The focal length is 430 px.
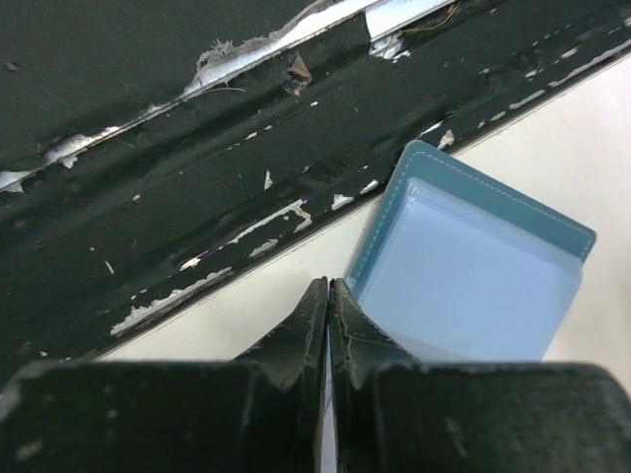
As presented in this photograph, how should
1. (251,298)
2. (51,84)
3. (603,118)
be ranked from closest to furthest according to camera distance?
1. (51,84)
2. (251,298)
3. (603,118)

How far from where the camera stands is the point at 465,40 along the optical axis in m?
0.162

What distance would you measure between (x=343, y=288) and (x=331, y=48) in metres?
0.085

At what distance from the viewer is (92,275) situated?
0.486 ft

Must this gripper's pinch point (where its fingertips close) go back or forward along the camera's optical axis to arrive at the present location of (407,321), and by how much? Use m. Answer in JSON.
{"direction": "forward", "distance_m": 0.019}

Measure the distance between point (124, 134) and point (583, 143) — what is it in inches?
7.32

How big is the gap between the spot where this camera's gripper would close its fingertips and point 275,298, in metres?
0.026

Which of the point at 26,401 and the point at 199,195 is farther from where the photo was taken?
the point at 199,195

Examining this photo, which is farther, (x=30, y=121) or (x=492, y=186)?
(x=492, y=186)

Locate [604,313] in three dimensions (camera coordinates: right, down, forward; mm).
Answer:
(144, 39, 205)

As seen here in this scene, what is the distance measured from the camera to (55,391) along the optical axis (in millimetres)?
33

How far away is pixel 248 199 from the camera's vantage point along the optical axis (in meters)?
0.155

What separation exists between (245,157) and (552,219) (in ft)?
0.439

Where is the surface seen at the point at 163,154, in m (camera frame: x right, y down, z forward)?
(-0.051, -0.028, 0.146)

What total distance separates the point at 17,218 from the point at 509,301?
0.605 ft

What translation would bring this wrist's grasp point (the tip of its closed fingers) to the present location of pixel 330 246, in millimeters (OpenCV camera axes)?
(2, -13, 17)

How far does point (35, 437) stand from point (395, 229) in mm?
138

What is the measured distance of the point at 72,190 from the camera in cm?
14.2

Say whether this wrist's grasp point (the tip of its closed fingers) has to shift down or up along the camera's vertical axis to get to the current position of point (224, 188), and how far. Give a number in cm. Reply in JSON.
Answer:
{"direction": "up", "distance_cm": 3.4}

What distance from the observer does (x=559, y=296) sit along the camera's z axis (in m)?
0.182

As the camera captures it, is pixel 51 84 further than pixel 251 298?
No

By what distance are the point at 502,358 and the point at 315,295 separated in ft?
0.347

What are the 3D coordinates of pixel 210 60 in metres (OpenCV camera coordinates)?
(-0.034, -0.057, 0.140)

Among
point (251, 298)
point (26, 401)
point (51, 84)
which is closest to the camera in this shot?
point (26, 401)

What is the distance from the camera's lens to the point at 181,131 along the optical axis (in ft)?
0.478

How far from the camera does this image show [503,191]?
174 millimetres

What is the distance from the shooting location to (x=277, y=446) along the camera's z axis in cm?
4.4
